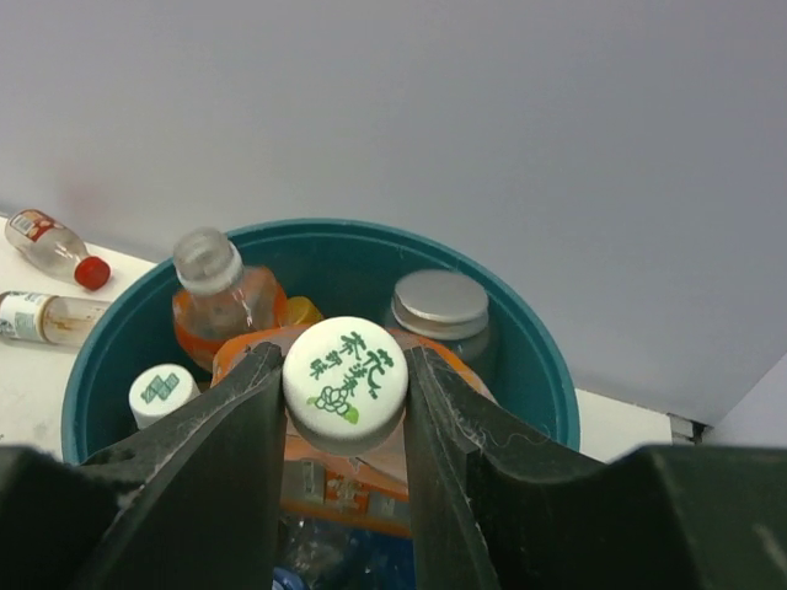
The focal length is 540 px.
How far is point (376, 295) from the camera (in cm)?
36.4
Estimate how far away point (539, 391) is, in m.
0.276
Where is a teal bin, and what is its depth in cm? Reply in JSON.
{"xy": [336, 261], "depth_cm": 35.8}
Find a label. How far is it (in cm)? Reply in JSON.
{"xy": [21, 307], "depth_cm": 57.2}
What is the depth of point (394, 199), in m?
0.542
